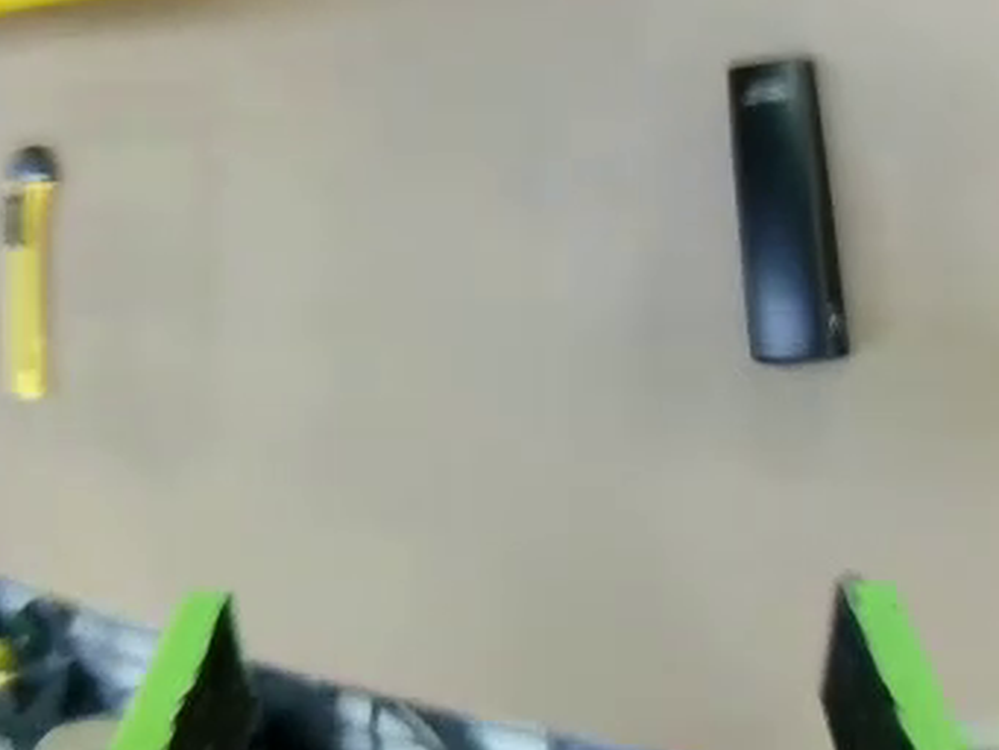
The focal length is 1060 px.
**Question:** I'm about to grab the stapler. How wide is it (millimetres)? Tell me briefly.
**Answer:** Something like 35 mm.

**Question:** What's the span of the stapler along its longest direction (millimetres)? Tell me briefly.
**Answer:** Best guess, 110 mm.

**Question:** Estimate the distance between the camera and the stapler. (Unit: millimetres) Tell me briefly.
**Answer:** Maybe 367 mm.

